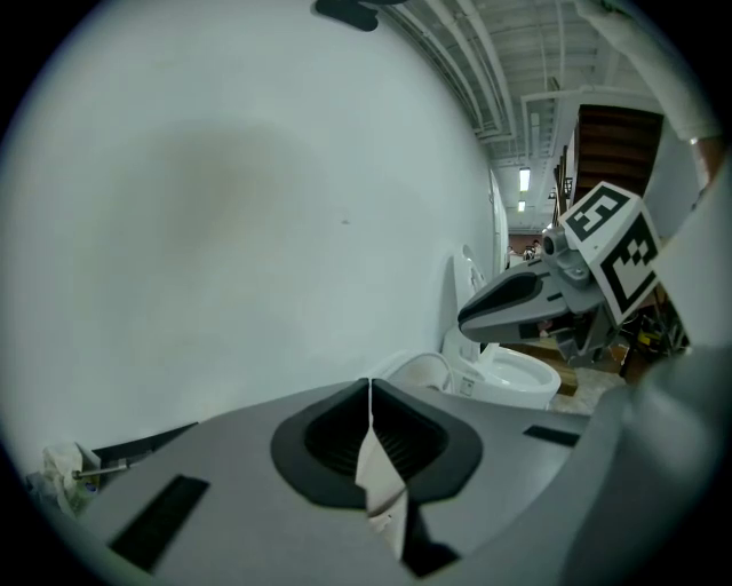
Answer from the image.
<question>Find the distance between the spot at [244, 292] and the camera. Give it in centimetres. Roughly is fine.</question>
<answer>27 centimetres, roughly.</answer>
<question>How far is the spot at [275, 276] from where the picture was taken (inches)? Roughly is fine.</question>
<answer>Around 12 inches.</answer>
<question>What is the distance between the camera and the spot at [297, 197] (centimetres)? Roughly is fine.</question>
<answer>About 31 centimetres from the camera.</answer>
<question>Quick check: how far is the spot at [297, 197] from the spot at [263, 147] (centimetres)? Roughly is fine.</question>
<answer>Just about 12 centimetres.</answer>
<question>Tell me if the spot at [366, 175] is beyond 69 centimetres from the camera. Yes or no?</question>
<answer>no</answer>
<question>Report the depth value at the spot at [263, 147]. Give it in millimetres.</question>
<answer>Estimated at 241 millimetres.</answer>
